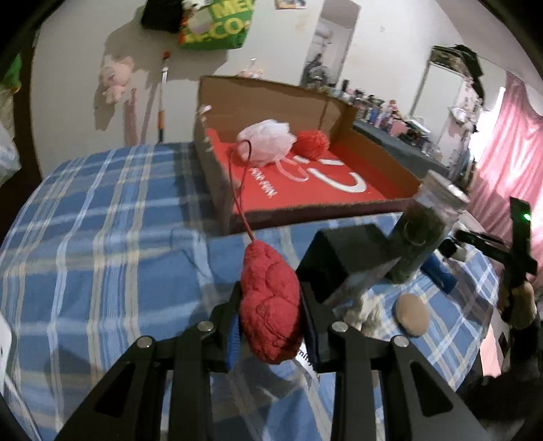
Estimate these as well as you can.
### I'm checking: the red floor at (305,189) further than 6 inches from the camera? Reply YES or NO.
YES

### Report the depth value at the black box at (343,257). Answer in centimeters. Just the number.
12.7

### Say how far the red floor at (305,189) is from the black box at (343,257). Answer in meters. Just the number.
0.192

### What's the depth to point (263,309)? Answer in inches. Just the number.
3.5

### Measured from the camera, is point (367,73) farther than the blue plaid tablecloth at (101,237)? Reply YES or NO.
YES

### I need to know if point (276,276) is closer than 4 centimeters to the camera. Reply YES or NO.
NO

